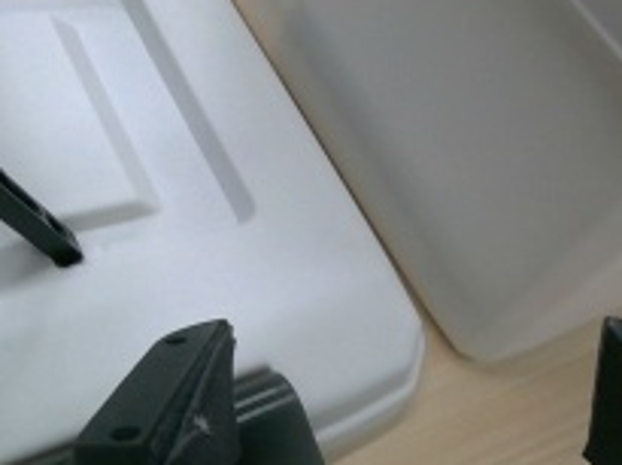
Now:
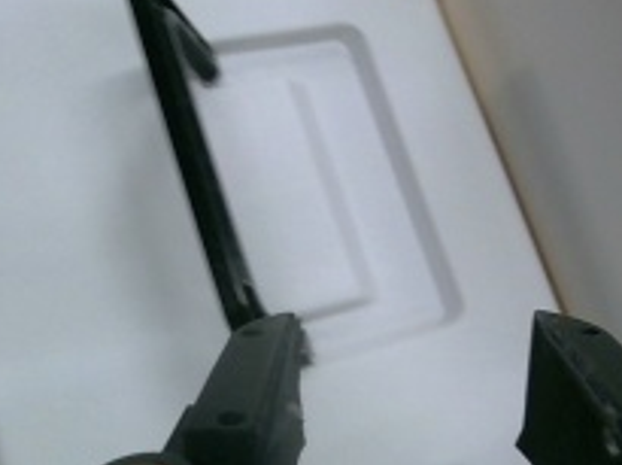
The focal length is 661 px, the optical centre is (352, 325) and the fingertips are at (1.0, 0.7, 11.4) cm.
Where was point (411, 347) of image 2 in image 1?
[198, 247]
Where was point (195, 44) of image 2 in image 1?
out of view
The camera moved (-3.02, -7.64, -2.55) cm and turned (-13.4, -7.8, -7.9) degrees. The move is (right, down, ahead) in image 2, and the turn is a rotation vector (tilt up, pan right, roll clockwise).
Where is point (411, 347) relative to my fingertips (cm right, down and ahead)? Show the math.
In image 1: (198, 247)
Lens distortion: small
With the camera's turn undone = (198, 247) rotated by (13.4, 7.8, 7.9) degrees = (308, 71)
Shift in y = 71 - 347 = -276 px
Pixels from centre = 71 - 325 = -254 px
Depth = (focal length × move down - pixels from centre × move ahead) / shift = (661 × (-7.64) - (-254) × (-2.55)) / (-276) = (-5050.04 - 647.7) / (-276) = -5697.74 / (-276) = 20.6 cm
Right of the camera = (x - centre x) × depth / focal length = (411 - 352) × 20.6 / 661 = 1.8 cm
Down from the camera = (y - centre y) × depth / focal length = (347 - 325) × 20.6 / 661 = 0.7 cm
Offset = (right, down, depth) - fingertips = (1.8, 0.7, 20.6) - (1.0, 0.7, 11.4) = (0.8, 0.0, 9.2) cm
Between the fingers? no
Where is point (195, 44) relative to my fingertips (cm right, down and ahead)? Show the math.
In image 1: out of view, so can't triangulate
Depth ≈ 19.6 cm
Right of the camera = (x - centre x) × depth / focal length = (195 - 352) × 19.6 / 661 = -4.7 cm
Down from the camera = (y - centre y) × depth / focal length = (44 - 325) × 19.6 / 661 = -8.3 cm
Offset = (right, down, depth) - fingertips = (-4.7, -8.3, 19.6) - (1.0, 0.7, 11.4) = (-5.7, -9.0, 8.2) cm
Between the fingers? no
